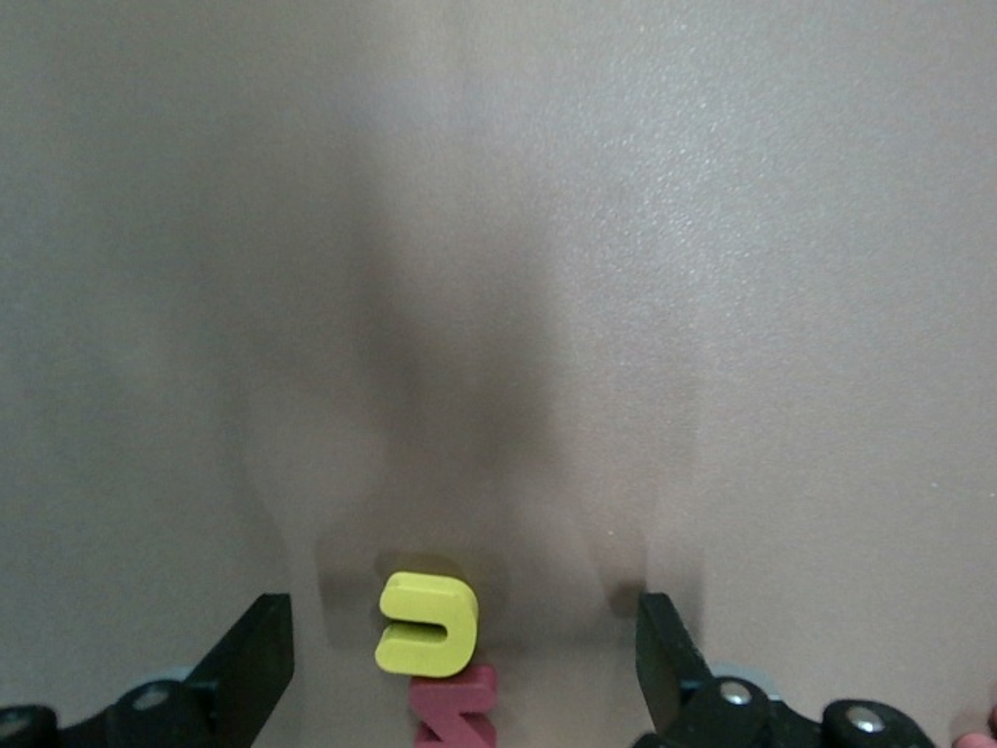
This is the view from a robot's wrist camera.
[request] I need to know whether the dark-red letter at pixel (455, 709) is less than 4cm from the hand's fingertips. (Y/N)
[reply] Y
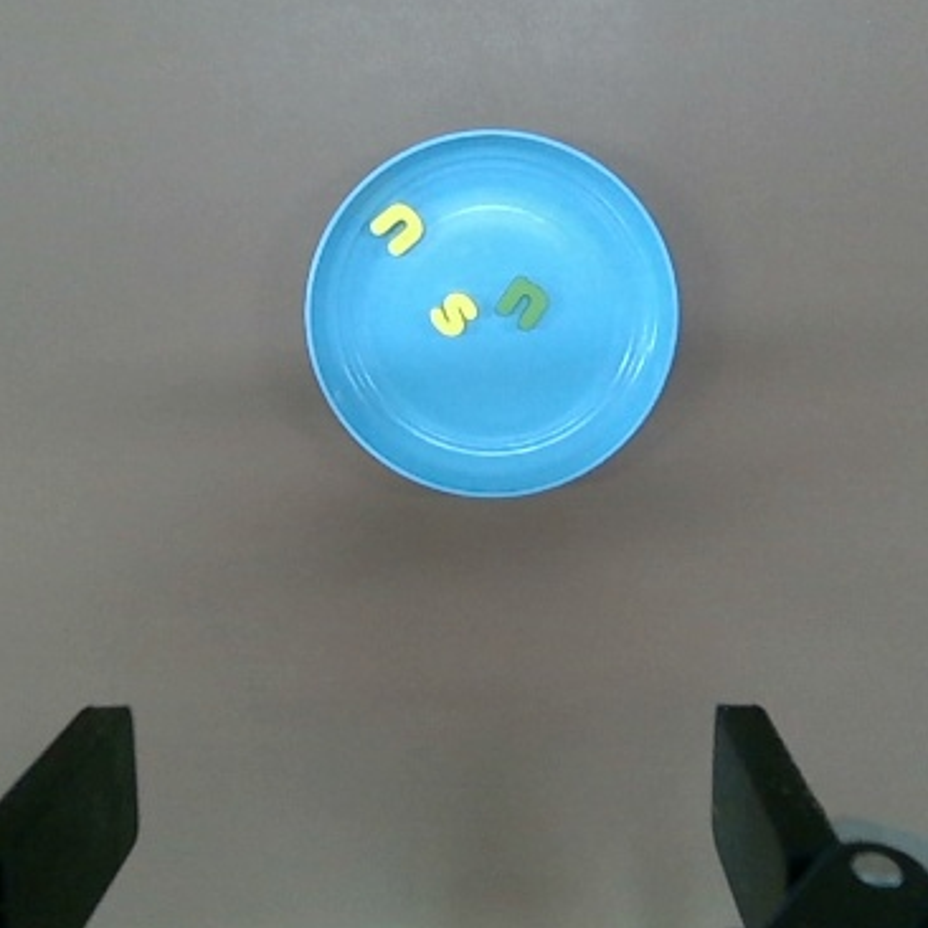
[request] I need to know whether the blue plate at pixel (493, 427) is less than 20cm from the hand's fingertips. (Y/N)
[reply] N
